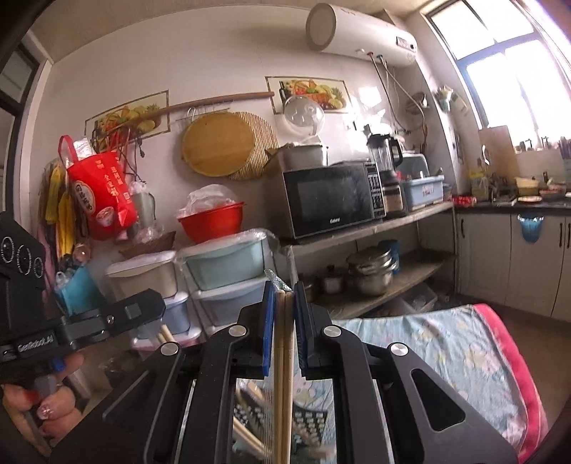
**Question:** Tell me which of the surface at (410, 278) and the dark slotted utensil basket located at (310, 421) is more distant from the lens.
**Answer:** the surface at (410, 278)

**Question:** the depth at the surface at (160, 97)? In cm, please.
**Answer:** about 92.4 centimeters

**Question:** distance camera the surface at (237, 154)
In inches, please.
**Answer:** about 41.0 inches

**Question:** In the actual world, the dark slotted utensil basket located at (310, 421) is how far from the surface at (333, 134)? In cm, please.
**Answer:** about 137.6 centimeters

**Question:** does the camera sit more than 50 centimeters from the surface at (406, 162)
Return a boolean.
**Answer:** true

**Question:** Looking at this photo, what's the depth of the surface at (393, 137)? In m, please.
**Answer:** about 0.944 meters

